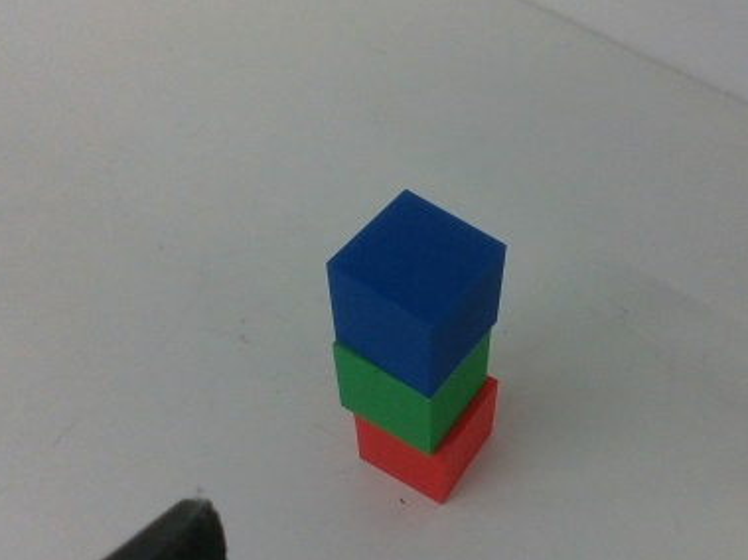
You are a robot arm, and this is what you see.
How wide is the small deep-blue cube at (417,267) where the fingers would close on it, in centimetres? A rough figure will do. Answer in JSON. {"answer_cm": 7}
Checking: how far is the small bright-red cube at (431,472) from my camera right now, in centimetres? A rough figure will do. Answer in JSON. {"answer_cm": 42}
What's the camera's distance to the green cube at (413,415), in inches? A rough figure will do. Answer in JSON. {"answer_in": 15}
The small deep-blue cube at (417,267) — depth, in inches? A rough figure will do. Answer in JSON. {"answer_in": 13}
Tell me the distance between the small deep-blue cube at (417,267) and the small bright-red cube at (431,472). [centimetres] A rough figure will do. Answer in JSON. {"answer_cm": 13}
